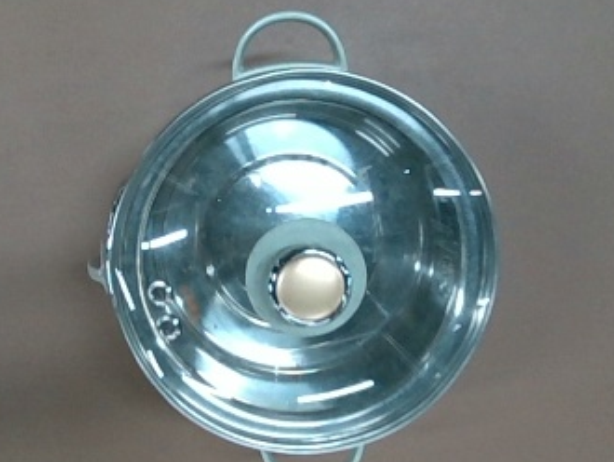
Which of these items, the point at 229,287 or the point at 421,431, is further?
the point at 421,431

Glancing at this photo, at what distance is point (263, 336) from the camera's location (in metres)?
0.505

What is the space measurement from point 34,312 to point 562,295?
42.9 centimetres

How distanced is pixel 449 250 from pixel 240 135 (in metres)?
0.159

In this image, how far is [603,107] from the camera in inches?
22.87

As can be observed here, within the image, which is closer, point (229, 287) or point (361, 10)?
point (229, 287)

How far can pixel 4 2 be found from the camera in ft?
1.744

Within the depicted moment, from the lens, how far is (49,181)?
0.552 meters

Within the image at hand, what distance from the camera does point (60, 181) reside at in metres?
0.553

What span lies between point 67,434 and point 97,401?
39 mm

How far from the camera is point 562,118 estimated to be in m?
0.580

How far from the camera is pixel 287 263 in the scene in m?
0.402

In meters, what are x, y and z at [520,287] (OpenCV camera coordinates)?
(0.172, 0.046, 0.597)

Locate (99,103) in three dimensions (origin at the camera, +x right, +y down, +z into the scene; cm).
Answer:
(-16.0, -9.8, 54.7)

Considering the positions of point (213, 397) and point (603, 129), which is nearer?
point (213, 397)

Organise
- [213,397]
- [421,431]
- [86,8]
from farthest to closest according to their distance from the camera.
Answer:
[421,431]
[86,8]
[213,397]

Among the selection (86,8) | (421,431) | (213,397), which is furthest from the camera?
(421,431)

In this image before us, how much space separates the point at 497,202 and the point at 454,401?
168 millimetres

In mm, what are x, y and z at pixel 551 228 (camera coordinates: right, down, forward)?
(195, -2, 592)

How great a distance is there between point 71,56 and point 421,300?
31.8 centimetres

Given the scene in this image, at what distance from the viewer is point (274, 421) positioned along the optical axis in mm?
485

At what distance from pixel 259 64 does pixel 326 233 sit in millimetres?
197

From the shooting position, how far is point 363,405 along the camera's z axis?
1.620ft
